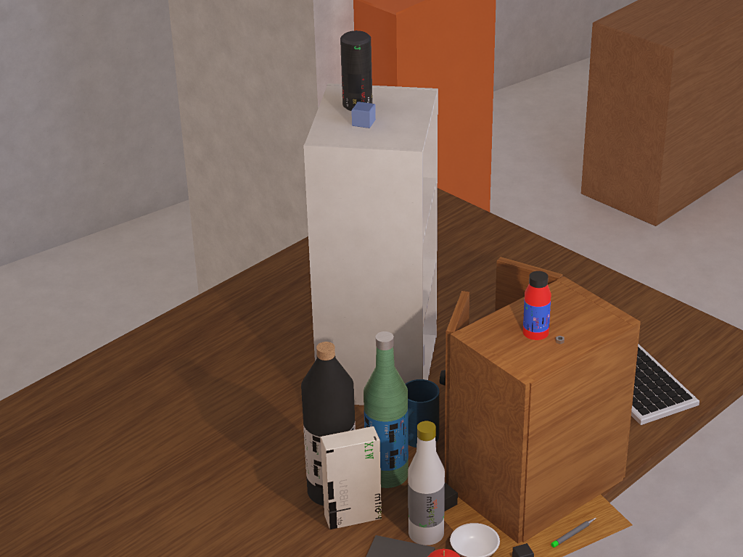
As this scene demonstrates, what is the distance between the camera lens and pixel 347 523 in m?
2.505

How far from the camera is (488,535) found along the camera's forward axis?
8.079ft

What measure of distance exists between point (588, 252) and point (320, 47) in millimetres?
1587

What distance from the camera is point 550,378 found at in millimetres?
2308

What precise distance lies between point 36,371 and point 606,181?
202.1 cm

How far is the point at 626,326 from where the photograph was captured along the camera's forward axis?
2.400 m

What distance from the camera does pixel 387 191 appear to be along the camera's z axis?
2.512 m

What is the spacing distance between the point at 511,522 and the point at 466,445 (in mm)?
147

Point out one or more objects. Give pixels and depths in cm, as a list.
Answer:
- pen (571, 533): 247.1 cm
- bottle (426, 489): 239.8 cm

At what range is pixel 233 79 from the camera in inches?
153.45

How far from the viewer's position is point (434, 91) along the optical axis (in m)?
2.645

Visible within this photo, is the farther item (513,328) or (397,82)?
(397,82)

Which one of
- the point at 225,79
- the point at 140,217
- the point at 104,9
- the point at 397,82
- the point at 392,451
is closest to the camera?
the point at 392,451

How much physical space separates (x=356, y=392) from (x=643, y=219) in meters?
2.472

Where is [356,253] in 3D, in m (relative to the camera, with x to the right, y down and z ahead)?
(-0.026, -0.044, 2.592)

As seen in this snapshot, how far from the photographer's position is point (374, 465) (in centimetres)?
245.1

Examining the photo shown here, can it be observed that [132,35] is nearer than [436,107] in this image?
No

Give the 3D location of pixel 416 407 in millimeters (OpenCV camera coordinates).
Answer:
(79, 229, 2624)
